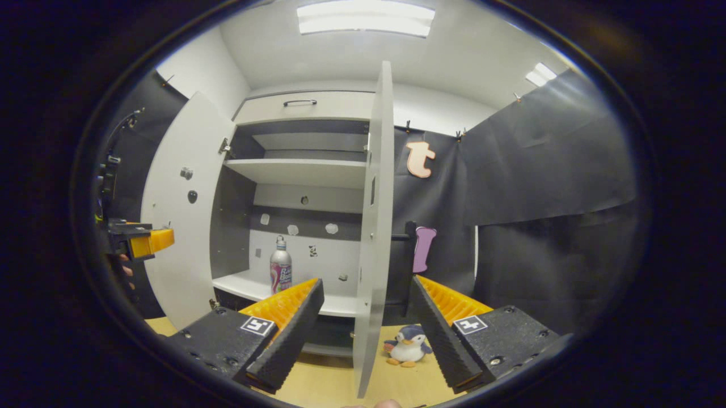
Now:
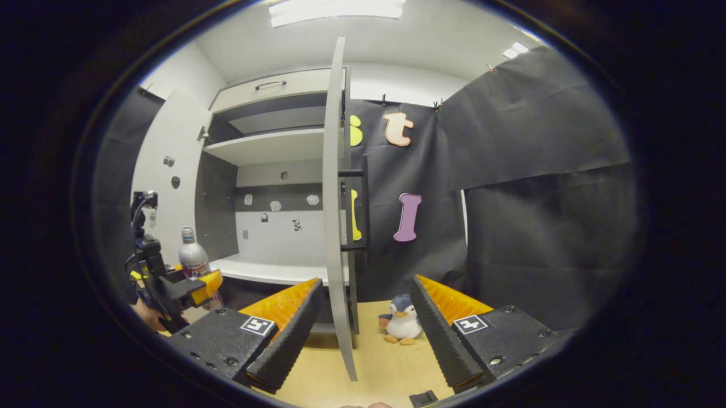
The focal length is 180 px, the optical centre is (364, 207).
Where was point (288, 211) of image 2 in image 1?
[306, 237]
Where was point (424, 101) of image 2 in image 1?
[447, 130]
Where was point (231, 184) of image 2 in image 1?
[248, 201]
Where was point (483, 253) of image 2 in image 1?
[490, 287]
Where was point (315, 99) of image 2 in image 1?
[343, 125]
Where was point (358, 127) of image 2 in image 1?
hidden
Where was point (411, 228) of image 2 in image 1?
[424, 260]
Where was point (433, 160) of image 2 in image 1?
[451, 193]
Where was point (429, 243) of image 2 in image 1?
[440, 275]
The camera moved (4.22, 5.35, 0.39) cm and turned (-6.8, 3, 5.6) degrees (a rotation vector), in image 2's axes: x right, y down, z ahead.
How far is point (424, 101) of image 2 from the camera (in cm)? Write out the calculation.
Same point in image 1: (447, 130)
Lens distortion: too large to triangulate
Depth by eye ≈ 100.8 cm
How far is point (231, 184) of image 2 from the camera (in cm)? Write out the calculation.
Same point in image 1: (248, 201)
Lens distortion: too large to triangulate
Depth by eye ≈ 57.8 cm
